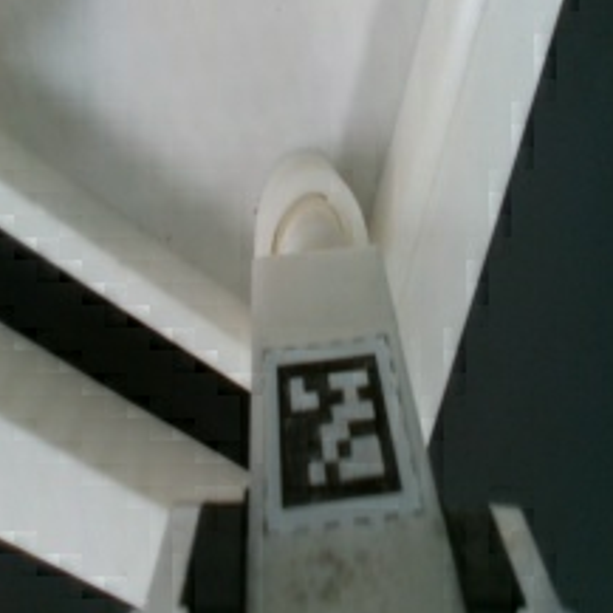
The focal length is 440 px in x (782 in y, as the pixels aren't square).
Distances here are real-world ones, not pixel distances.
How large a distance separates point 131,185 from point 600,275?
0.168m

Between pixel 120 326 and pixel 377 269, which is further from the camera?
pixel 120 326

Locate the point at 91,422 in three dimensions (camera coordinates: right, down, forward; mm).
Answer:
(-62, 19, 131)

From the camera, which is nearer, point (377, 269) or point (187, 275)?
point (377, 269)

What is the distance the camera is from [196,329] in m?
0.138

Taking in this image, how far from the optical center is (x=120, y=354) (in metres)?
0.148

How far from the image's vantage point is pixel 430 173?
0.126 meters

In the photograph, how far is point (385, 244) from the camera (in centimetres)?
13.2

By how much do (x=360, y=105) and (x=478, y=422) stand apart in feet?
0.271

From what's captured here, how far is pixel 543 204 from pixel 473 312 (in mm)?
33

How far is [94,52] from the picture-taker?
13.4 cm

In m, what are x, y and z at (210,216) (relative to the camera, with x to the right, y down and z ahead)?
(-0.031, -0.017, 0.145)

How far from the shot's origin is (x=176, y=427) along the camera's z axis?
0.503 ft

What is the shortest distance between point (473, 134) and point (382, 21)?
3.7 cm

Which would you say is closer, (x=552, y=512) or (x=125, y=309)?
(x=125, y=309)

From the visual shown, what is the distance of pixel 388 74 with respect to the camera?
0.145 m

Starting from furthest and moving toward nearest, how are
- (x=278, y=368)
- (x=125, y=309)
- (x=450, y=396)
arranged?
(x=450, y=396) > (x=125, y=309) > (x=278, y=368)

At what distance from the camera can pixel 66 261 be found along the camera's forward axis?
134 mm

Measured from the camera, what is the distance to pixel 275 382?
3.14 inches

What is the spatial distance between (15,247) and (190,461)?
2.57 inches

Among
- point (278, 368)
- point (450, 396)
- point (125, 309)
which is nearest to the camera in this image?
point (278, 368)

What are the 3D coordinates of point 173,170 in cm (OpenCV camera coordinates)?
(-4.2, -2.4, 14.1)
